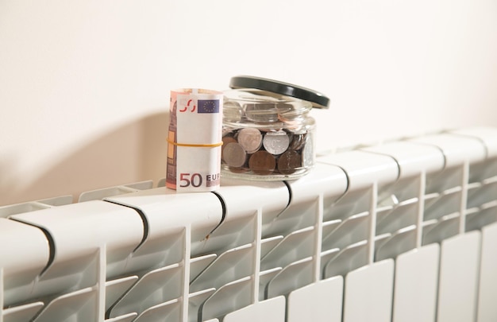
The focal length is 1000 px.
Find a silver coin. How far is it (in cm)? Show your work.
Pixel: (308, 153)
Edge pixels: (306, 167), (309, 133)
Span in the image = √((309 − 306)² + (167 − 133)²) = 34 px
Actual span ≈ 2.7 cm
Distance from the camera = focal length × actual span / span in the image = 1000 × 2.7 / 34 = 79.4 cm
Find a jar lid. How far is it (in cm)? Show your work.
Pixel: (281, 89)
Edge pixels: (231, 78), (329, 100)
Span in the image = √((329 − 231)² + (100 − 78)²) = 100 px
Actual span ≈ 7.7 cm
Distance from the camera = focal length × actual span / span in the image = 1000 × 7.7 / 100 = 77.0 cm
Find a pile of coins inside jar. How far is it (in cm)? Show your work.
Pixel: (266, 151)
Edge pixels: (221, 149), (312, 153)
Span in the image = √((312 − 221)² + (153 − 149)²) = 91 px
Actual span ≈ 7.1 cm
Distance from the camera = focal length × actual span / span in the image = 1000 × 7.1 / 91 = 78.0 cm
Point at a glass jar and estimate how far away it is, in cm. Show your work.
Pixel: (268, 129)
Edge pixels: (258, 180), (277, 81)
Span in the image = √((277 − 258)² + (180 − 81)²) = 101 px
Actual span ≈ 7.8 cm
Distance from the camera = focal length × actual span / span in the image = 1000 × 7.8 / 101 = 77.2 cm
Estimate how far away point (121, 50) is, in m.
0.760
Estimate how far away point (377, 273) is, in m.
0.890
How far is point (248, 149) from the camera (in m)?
0.777
